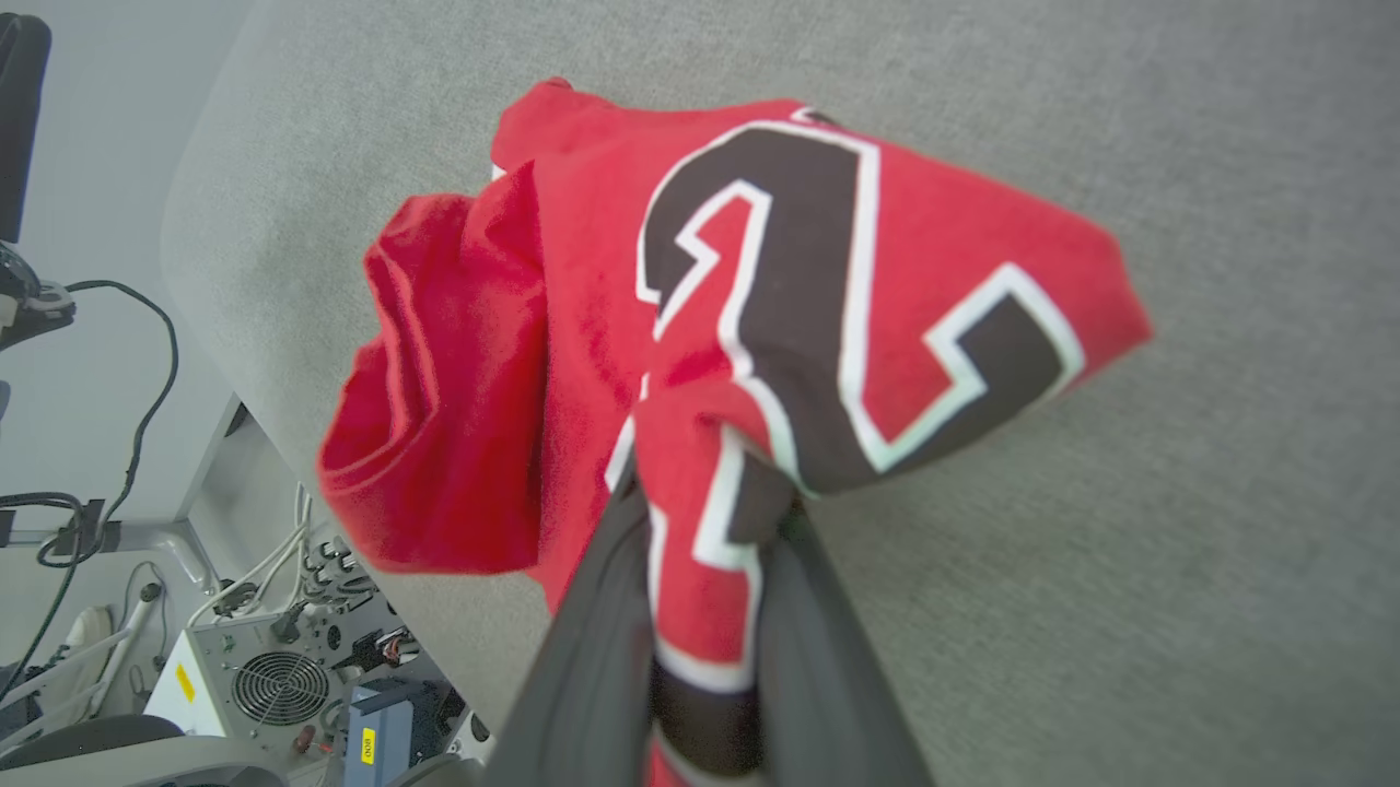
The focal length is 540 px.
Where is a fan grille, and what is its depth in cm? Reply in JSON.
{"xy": [280, 690], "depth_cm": 59.0}
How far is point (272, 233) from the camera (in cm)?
33.6
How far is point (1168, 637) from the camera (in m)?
0.11
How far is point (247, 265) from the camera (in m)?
0.35
